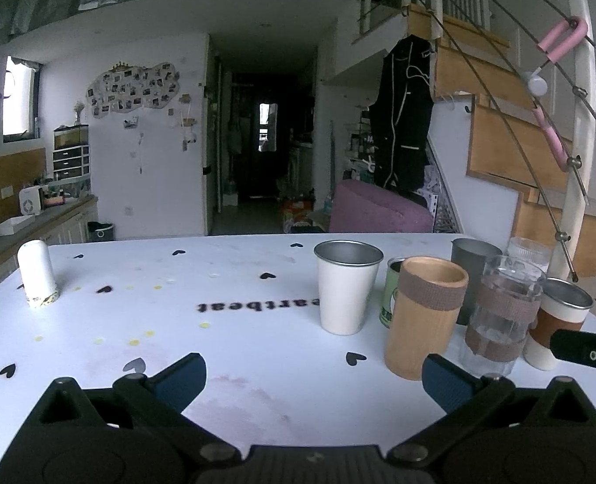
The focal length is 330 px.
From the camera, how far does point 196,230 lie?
2.903 metres

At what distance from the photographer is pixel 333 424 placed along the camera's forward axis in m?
0.253

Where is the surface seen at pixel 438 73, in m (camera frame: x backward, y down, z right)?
(-0.948, -0.593, 0.466)

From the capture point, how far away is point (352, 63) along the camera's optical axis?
5.846ft

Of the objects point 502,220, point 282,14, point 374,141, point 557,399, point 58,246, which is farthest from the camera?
point 282,14

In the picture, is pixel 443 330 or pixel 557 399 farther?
pixel 443 330

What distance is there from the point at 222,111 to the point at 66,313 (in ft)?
13.386

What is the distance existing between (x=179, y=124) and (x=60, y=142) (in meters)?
1.130

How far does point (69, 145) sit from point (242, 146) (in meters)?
2.485

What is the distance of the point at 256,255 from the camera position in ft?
2.076

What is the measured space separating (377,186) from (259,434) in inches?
50.60

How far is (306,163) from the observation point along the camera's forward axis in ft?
11.705

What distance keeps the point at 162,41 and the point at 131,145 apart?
0.977 m

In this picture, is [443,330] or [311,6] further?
[311,6]

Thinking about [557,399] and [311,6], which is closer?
[557,399]

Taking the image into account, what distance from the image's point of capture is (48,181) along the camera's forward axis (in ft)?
7.260

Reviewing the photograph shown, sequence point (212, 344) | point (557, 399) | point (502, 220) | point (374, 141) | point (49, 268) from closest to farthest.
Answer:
point (557, 399)
point (212, 344)
point (49, 268)
point (502, 220)
point (374, 141)

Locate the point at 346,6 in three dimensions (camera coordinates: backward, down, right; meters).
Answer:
(-1.761, -1.593, 0.295)

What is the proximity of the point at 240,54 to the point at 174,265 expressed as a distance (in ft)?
11.008

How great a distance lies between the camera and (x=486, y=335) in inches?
11.52

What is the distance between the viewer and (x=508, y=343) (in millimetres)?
280

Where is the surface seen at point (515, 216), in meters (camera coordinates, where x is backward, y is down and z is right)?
(-0.669, -0.078, 0.522)

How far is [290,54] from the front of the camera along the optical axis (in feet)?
10.327
